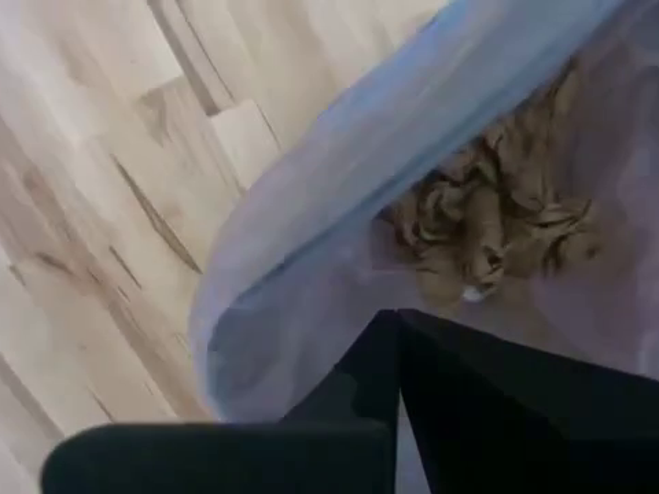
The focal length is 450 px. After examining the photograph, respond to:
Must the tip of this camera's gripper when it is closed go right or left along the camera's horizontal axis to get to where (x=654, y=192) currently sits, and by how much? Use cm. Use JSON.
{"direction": "right", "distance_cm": 23.4}

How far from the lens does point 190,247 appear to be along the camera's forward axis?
0.330 meters

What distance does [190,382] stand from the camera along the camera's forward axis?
0.355 metres

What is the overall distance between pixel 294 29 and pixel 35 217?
0.223 m

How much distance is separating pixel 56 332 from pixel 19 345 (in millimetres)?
30

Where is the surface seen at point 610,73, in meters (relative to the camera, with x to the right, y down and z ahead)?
(0.203, -0.126, 0.310)

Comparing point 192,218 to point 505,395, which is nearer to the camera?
point 505,395

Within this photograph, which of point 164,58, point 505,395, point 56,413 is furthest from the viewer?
point 56,413

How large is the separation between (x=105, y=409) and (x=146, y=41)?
0.277 metres

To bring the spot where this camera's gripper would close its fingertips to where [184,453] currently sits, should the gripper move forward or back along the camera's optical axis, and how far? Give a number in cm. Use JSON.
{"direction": "back", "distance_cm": 7.2}

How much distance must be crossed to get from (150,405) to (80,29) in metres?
0.275

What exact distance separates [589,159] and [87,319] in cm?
39.6

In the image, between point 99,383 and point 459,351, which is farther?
point 99,383

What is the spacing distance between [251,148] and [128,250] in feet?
0.381

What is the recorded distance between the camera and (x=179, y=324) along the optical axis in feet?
1.127

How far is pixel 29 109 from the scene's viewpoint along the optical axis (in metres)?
0.304

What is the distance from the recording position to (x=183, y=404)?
14.17 inches

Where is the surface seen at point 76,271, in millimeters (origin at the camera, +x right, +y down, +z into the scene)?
(-184, 18, 331)

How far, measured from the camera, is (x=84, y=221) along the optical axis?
32.3 cm

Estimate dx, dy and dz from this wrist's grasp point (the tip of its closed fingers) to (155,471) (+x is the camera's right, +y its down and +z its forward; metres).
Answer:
(-0.031, 0.000, -0.070)

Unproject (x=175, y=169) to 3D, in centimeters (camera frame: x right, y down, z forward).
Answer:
(-10.8, -5.4, 31.8)

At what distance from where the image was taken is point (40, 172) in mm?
314

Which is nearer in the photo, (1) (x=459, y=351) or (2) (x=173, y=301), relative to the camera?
(1) (x=459, y=351)

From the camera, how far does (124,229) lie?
1.066 ft

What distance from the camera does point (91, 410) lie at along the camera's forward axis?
1.177ft

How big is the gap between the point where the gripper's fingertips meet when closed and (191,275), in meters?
0.255

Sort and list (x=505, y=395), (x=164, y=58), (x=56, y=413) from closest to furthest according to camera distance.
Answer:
(x=505, y=395) < (x=164, y=58) < (x=56, y=413)
